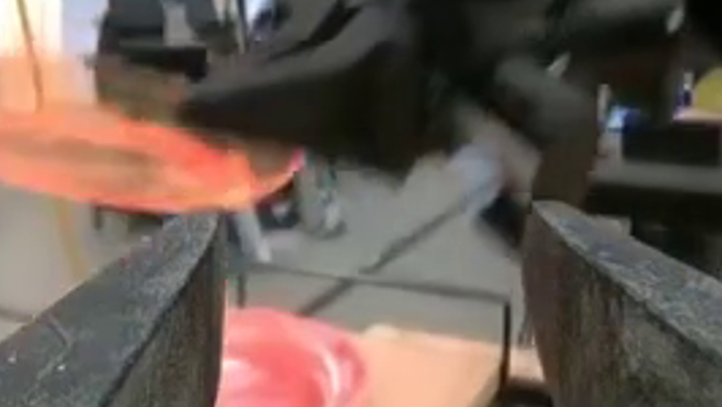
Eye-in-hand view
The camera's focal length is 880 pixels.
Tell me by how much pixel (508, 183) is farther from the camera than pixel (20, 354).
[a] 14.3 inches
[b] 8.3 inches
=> [b]
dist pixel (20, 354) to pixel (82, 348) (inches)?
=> 0.2 inches
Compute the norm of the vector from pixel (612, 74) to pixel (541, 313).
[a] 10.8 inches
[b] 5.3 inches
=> [a]
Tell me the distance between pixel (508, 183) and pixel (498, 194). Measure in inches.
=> 0.4 inches
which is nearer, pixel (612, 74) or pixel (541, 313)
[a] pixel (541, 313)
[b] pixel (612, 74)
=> [a]
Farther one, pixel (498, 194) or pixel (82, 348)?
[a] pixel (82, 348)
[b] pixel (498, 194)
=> [b]
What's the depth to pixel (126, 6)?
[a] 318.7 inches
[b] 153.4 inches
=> [b]
